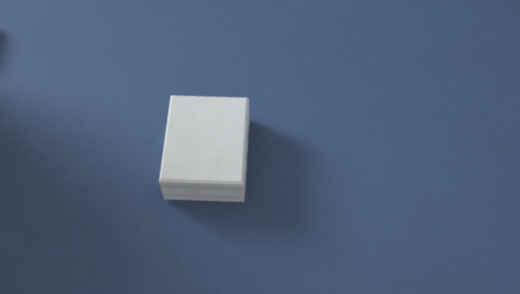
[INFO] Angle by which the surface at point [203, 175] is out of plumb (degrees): 90
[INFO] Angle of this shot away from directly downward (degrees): 31
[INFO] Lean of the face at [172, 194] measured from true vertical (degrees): 0
